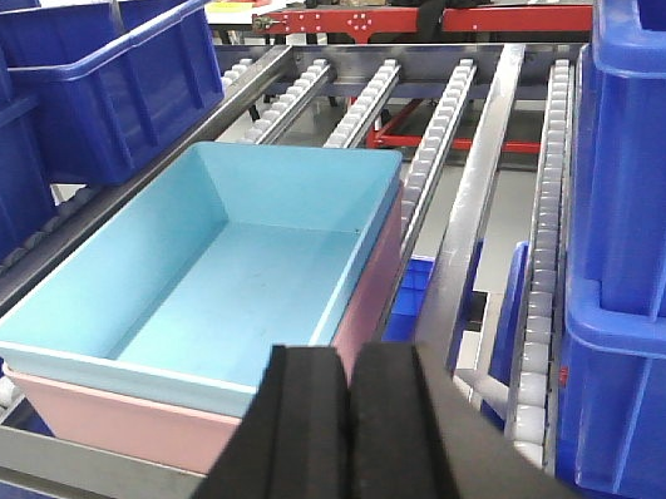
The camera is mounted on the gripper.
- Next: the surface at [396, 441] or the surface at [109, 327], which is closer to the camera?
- the surface at [396, 441]
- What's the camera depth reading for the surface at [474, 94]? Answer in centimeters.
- 105.0 centimetres
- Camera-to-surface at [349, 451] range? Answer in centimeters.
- 9.1 centimetres
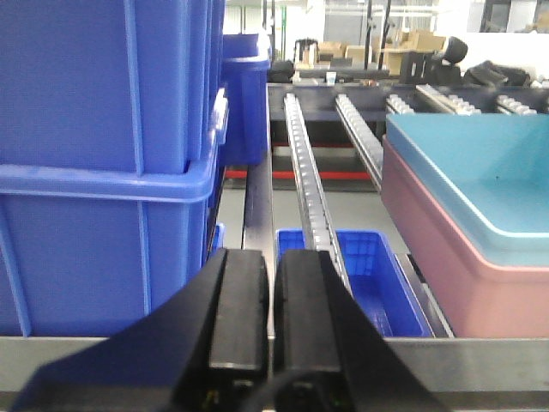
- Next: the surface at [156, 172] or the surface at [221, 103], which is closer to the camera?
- the surface at [156, 172]
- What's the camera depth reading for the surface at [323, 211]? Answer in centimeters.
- 61.0 centimetres
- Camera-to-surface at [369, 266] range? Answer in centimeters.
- 141.3 centimetres
